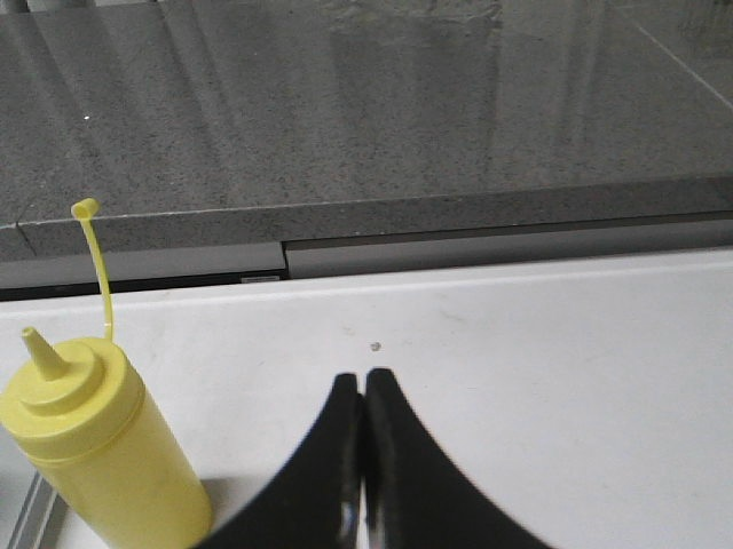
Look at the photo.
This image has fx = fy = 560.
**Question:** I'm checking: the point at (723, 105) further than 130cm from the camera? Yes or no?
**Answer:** No

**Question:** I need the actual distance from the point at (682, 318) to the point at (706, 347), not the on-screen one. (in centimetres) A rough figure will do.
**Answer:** Roughly 3cm in a straight line.

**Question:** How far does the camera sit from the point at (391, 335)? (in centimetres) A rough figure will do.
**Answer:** The point at (391, 335) sits about 50cm away.

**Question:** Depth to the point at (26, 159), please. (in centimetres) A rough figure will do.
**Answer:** Roughly 58cm from the viewpoint.

